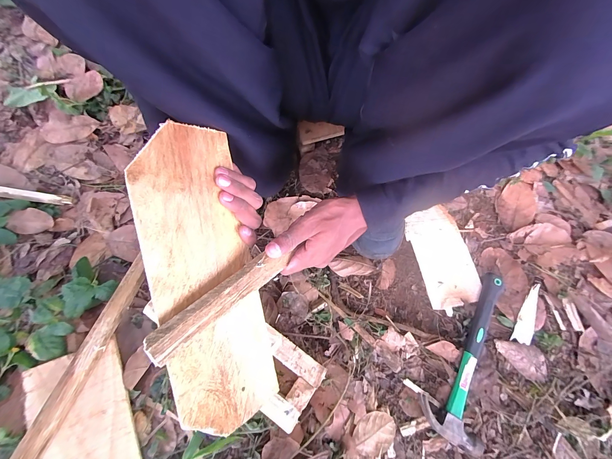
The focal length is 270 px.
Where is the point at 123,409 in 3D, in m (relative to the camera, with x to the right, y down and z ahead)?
(-0.252, 0.248, 0.369)

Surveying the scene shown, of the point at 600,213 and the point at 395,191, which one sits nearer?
the point at 395,191

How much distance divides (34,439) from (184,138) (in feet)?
1.371

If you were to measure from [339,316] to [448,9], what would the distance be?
40.8 cm

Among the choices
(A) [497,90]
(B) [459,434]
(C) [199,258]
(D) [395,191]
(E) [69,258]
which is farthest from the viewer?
(E) [69,258]

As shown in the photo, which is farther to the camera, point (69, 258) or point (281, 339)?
point (69, 258)

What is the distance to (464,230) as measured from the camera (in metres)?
0.509

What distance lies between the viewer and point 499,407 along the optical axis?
1.310 feet

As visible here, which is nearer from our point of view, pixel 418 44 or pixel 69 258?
pixel 418 44

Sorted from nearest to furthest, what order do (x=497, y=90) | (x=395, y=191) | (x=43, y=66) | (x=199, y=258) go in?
(x=497, y=90)
(x=199, y=258)
(x=395, y=191)
(x=43, y=66)

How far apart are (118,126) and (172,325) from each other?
21.45 inches

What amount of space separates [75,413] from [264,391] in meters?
0.276

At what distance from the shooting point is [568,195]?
54.1 centimetres

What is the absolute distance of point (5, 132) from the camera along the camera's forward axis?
0.572m

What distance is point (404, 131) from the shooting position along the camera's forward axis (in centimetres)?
21.4

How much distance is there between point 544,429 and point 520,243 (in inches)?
11.57

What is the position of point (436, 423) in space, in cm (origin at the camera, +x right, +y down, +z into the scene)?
(18.5, 27.6, 38.0)

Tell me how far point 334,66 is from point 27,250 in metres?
0.585

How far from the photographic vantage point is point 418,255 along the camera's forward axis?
500 millimetres

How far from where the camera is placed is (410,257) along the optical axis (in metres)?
0.500

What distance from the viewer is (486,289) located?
0.450m

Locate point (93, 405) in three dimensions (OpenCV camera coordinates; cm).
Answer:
(-29.3, 24.1, 36.7)

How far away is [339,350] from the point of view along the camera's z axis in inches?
16.79
